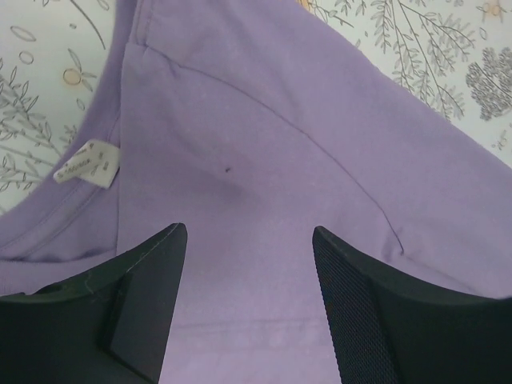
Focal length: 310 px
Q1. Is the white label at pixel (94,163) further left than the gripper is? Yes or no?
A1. yes

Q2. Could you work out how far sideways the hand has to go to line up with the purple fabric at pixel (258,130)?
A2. 7 mm to the right

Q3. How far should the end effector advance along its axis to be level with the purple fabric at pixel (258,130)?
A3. 76 mm

